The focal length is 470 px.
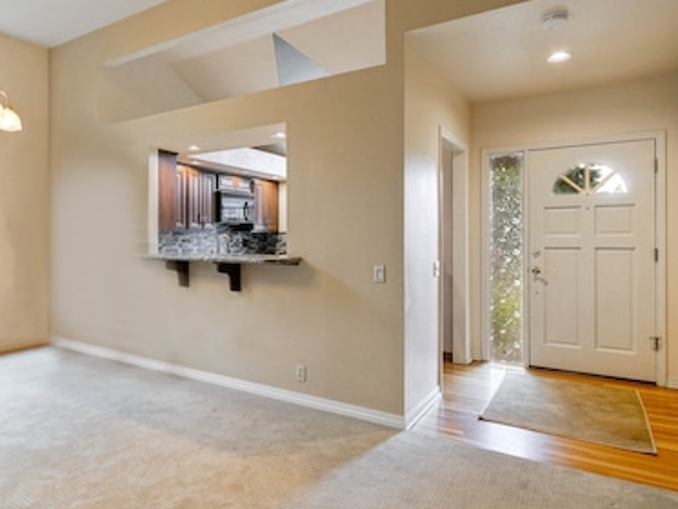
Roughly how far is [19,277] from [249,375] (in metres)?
3.13

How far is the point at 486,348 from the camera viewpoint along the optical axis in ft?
16.9

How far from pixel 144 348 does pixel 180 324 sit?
1.93 feet

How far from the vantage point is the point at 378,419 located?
341cm

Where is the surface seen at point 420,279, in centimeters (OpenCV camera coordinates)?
(57, 17, 364)

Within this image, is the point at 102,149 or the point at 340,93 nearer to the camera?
the point at 340,93

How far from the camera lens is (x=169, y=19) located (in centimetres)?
412

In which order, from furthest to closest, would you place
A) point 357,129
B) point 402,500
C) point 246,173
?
point 246,173
point 357,129
point 402,500

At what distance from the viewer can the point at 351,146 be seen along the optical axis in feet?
11.2

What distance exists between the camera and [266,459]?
9.19ft

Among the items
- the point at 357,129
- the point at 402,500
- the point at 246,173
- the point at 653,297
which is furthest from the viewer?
the point at 246,173

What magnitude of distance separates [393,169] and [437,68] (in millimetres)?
1173

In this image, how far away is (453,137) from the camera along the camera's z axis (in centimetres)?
436

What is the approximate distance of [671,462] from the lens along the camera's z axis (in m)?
3.12

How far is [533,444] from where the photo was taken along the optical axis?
326 centimetres

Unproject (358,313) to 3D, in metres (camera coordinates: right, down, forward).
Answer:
(0.11, 0.42, 3.45)

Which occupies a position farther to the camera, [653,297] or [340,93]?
[653,297]

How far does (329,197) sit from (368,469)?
182 cm

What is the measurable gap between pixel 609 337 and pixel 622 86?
2221 millimetres

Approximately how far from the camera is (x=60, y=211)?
505 cm

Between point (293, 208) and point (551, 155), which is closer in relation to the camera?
point (293, 208)

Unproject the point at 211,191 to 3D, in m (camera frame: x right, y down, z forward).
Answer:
(-1.79, -0.87, 6.23)

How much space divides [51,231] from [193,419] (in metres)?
3.34
